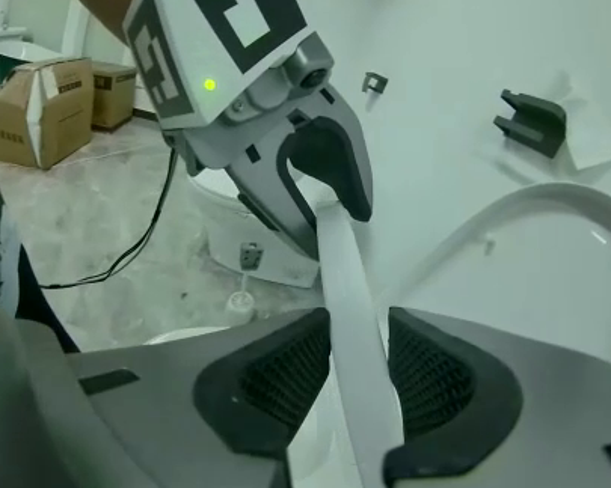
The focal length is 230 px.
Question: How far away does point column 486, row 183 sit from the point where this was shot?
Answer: approximately 477 millimetres

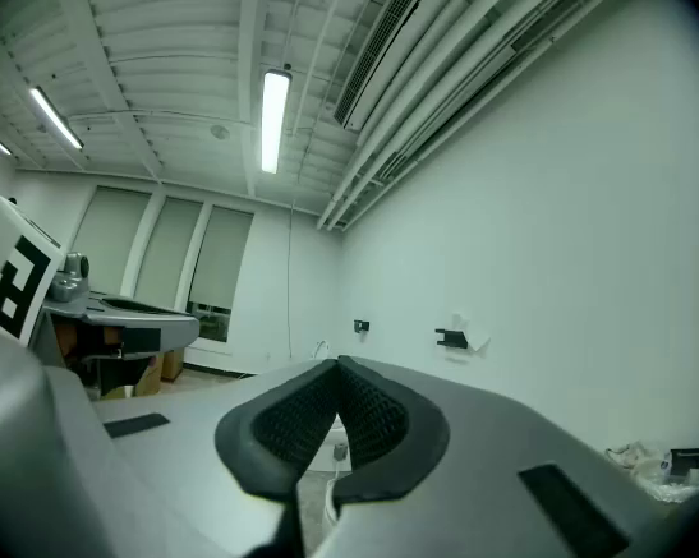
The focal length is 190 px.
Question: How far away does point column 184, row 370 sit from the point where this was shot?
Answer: approximately 1924 millimetres

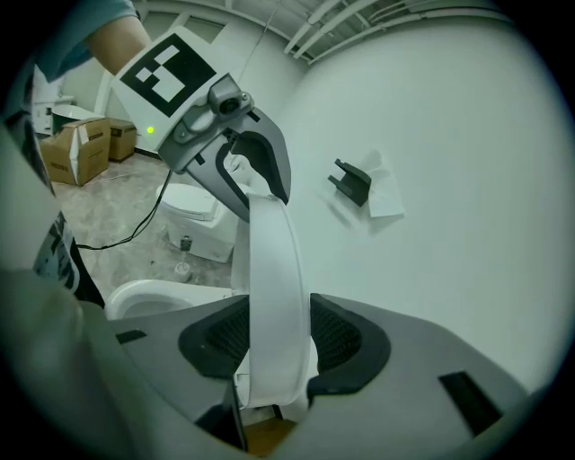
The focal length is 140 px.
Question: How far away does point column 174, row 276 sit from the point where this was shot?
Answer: approximately 763 millimetres

